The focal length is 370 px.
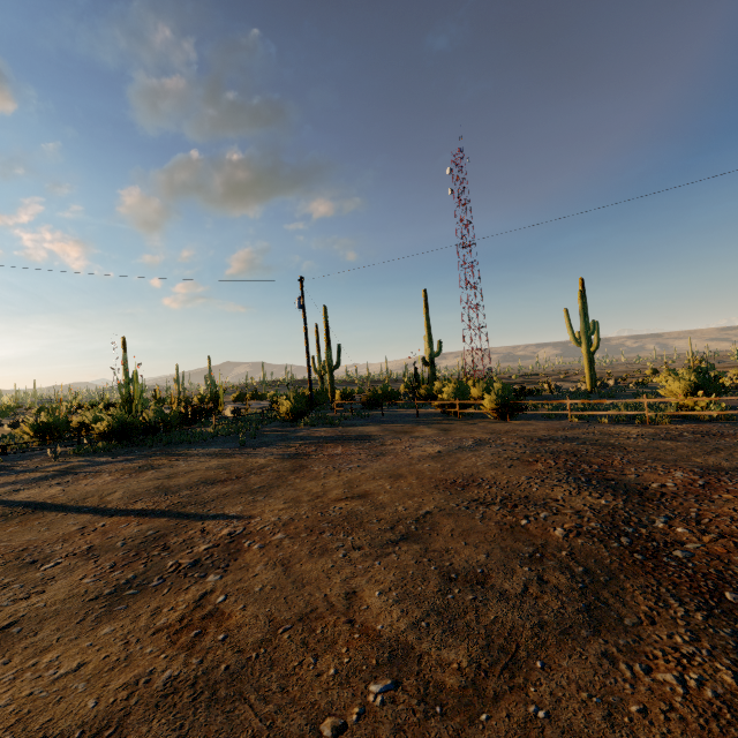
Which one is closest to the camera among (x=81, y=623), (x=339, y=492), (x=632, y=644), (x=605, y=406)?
(x=632, y=644)

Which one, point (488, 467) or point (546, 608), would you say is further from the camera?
point (488, 467)

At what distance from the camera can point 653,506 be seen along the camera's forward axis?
4.67m

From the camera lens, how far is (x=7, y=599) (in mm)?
3834

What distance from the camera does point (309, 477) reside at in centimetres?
791

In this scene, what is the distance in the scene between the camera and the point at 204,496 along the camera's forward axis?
23.3ft

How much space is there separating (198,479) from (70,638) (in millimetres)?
5819

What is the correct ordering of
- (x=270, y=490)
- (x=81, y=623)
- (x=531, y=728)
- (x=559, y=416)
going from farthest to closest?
(x=559, y=416), (x=270, y=490), (x=81, y=623), (x=531, y=728)

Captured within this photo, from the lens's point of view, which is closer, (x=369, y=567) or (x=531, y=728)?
(x=531, y=728)

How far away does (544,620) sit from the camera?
278cm

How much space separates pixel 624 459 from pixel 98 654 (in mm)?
8280

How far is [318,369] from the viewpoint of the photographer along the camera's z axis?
4400 cm

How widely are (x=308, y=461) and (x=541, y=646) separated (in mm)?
7710

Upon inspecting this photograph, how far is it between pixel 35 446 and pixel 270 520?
60.6 feet

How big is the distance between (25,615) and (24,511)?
16.2 ft

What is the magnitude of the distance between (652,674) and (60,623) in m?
4.65

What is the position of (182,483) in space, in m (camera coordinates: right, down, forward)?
(-4.20, 2.59, 8.33)

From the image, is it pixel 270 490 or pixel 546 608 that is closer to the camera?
pixel 546 608

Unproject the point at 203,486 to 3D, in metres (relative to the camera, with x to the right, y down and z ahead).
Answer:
(-3.60, 2.55, 8.03)

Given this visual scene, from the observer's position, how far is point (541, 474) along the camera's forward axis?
653 cm

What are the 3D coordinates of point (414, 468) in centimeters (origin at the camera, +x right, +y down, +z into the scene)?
(95, 209, 772)

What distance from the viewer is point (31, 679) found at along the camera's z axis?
265 centimetres

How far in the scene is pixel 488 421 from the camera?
53.4 ft
